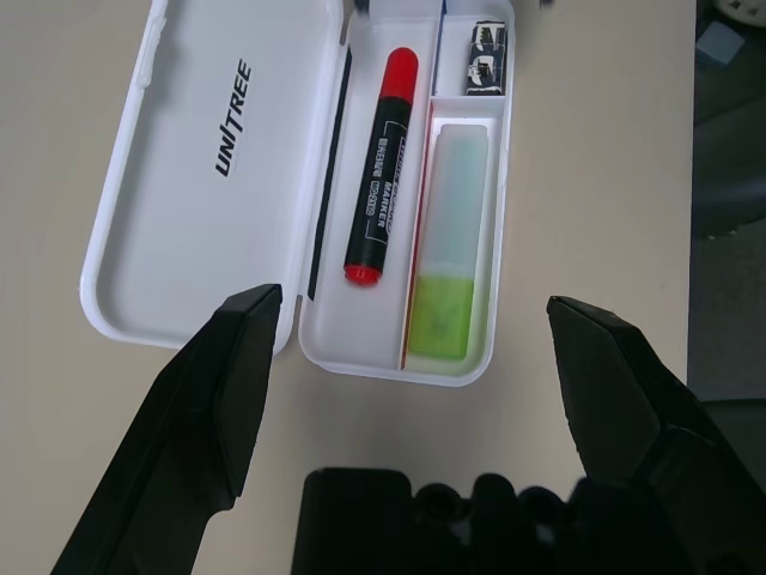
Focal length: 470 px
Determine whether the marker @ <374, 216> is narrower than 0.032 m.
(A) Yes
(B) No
A

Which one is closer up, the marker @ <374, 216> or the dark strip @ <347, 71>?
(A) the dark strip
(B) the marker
B

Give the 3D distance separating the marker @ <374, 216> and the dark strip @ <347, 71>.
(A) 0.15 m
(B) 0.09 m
B

